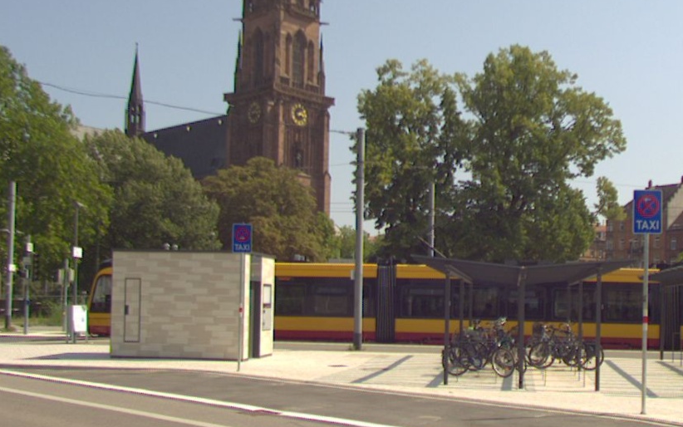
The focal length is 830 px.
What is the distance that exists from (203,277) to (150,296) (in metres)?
1.53

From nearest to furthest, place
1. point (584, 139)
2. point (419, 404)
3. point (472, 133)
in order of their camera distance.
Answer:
point (419, 404), point (584, 139), point (472, 133)

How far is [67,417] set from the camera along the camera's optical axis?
1102cm

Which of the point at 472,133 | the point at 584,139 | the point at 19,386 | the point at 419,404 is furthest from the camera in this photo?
the point at 472,133

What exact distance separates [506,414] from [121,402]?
19.5ft

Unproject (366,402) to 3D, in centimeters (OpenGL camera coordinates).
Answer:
(41, -293, -1310)

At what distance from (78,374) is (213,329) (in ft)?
14.3

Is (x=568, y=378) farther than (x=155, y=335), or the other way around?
(x=155, y=335)

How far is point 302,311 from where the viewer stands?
109 feet

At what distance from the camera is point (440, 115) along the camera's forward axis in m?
67.9

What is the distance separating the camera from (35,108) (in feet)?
223

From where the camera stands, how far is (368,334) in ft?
108

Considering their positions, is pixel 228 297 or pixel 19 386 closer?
pixel 19 386

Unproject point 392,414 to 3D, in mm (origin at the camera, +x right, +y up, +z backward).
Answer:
(729, -2758, -11559)

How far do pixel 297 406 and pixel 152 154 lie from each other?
66.3m

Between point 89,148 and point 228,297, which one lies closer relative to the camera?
point 228,297

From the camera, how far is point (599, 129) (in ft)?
191

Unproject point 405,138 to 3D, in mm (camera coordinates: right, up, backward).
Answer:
(4891, 5476, -62724)

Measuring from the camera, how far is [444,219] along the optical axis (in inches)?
2295

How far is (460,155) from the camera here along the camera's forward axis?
65583 millimetres

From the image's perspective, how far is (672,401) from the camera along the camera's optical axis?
550 inches

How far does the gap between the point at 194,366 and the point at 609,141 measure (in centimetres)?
4537

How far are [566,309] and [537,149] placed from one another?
37274 millimetres
